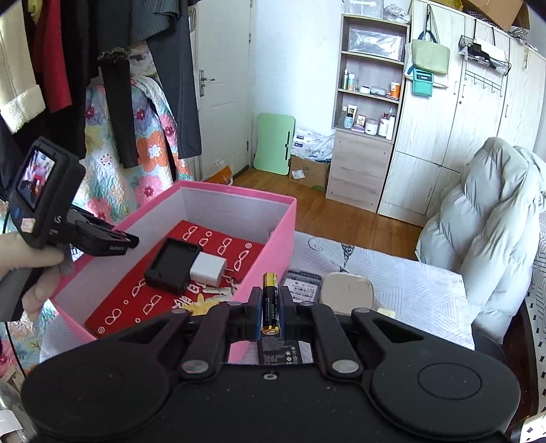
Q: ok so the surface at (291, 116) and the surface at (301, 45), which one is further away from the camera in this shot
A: the surface at (291, 116)
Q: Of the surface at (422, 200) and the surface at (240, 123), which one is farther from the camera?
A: the surface at (240, 123)
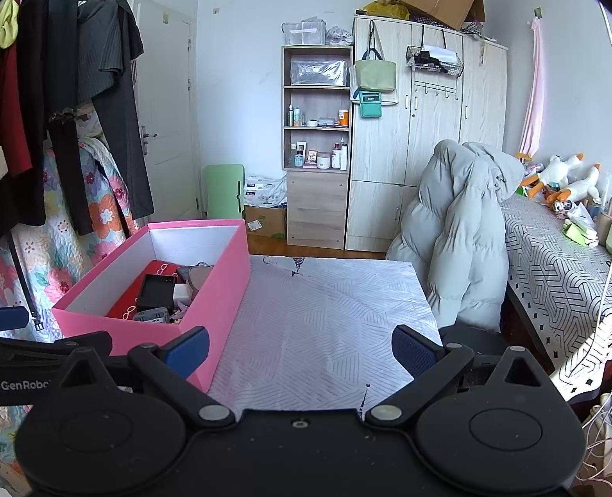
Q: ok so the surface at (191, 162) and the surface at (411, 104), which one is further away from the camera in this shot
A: the surface at (191, 162)
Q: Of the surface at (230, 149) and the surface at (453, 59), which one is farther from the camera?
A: the surface at (230, 149)
